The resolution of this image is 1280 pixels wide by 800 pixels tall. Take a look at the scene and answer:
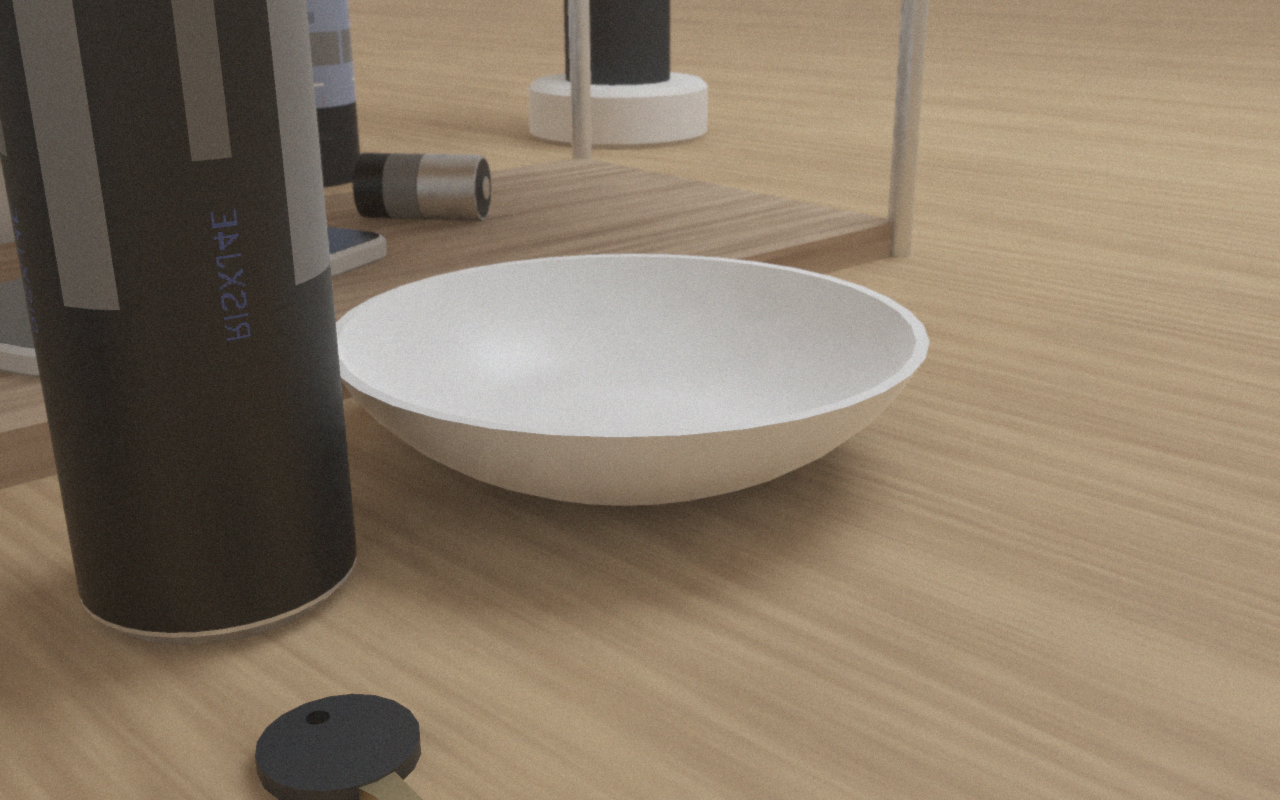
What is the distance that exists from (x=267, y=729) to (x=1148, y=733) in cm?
14.4

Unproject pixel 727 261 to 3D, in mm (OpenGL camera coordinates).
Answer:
(26, 41, -371)

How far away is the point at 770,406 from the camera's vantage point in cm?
33.7

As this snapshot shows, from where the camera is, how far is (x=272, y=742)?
0.662 feet

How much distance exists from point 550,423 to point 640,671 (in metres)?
0.113

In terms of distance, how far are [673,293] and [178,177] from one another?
190 millimetres

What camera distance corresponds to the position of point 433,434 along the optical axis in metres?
0.260

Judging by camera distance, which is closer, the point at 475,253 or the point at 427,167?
the point at 475,253

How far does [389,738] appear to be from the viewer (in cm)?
20.3

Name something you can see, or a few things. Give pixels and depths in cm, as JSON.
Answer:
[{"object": "battery", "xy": [422, 186], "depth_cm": 49.7}, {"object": "key", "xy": [340, 750], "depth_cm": 20.0}]

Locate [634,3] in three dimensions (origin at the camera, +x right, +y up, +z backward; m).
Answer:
(-0.003, 0.233, -0.745)

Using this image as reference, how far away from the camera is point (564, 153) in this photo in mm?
743

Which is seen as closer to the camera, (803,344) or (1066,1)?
(803,344)

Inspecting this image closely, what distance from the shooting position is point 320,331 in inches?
9.11

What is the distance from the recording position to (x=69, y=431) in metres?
0.222

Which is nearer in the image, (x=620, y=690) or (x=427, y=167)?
(x=620, y=690)

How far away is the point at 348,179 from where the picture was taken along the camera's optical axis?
0.658 metres

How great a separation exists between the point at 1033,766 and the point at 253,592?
0.138m
